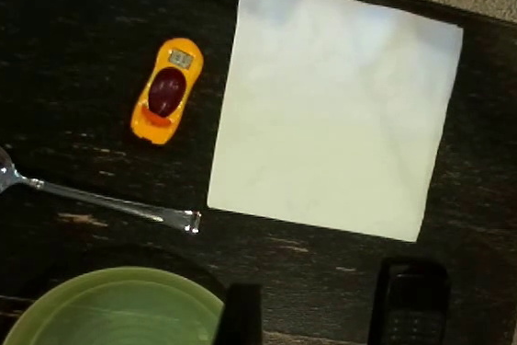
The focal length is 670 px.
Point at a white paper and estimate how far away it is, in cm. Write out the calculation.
Position in the image: (344, 63)
Edges: (309, 224), (354, 1)
Apparent span = sqrt((354 - 309)**2 + (224 - 1)**2) = 227 px
True span ~ 16.5 cm
Depth = focal length * true span / apparent span = 670 * 16.5 / 227 = 48.7 cm
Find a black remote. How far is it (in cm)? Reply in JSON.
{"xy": [410, 307], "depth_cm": 52.3}
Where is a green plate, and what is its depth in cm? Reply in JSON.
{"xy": [124, 315], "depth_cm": 49.6}
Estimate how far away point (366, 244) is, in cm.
52.2
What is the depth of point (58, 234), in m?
0.480
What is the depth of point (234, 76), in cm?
47.8
